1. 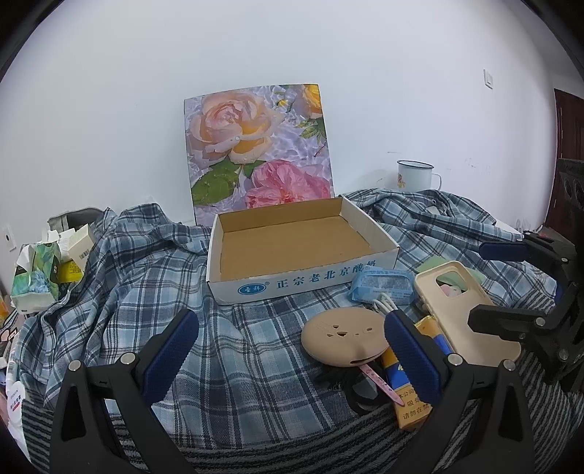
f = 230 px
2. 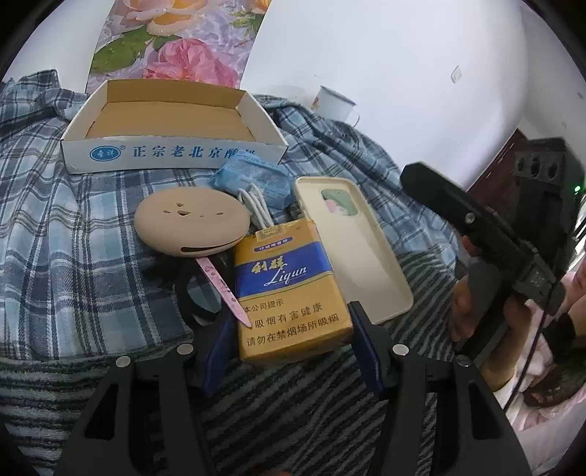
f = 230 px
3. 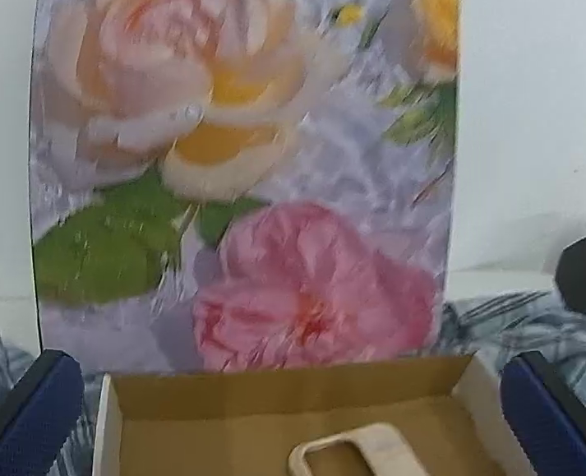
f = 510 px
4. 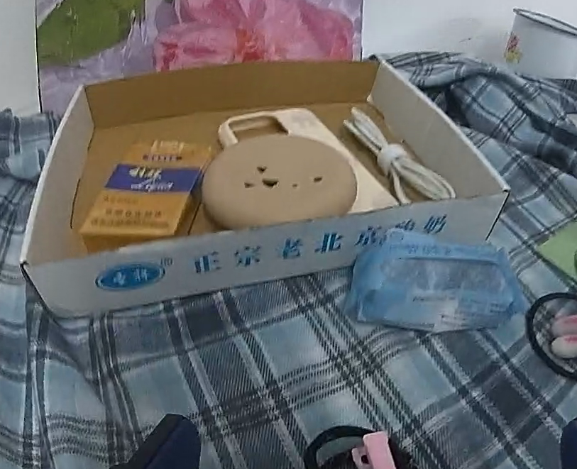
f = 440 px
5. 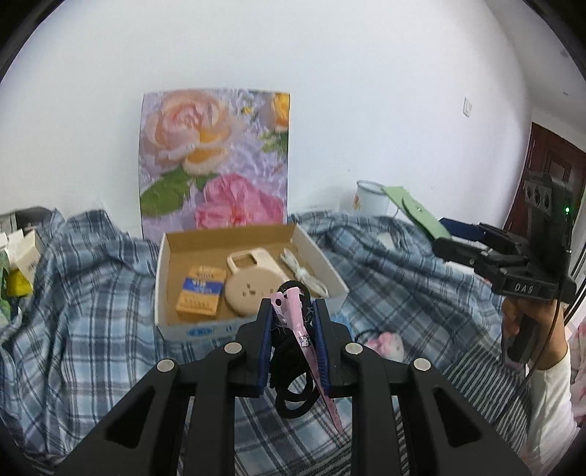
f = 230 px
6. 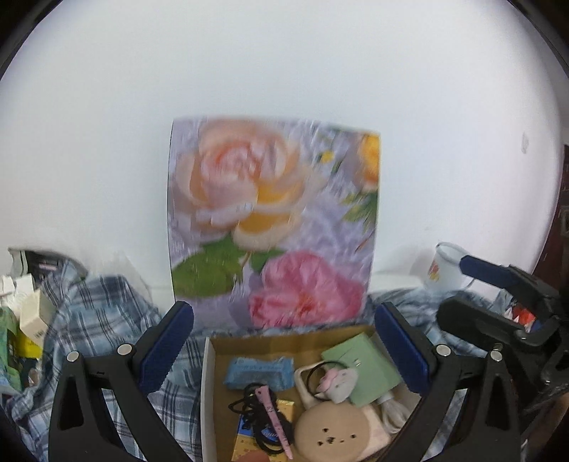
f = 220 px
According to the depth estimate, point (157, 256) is 339 millimeters from the camera.
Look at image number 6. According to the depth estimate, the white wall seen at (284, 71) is 258 millimeters from the camera.
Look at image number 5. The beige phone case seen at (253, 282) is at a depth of 295 millimeters.
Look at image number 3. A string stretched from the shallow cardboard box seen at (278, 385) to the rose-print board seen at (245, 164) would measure 142 millimeters.
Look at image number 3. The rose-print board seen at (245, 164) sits 325 millimeters from the camera.
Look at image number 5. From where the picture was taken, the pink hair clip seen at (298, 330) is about 98 millimeters away.
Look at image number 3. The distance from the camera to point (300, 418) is 309 millimeters.
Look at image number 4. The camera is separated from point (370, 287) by 173 millimeters.
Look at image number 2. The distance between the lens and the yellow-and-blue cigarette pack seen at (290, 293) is 108 millimeters.
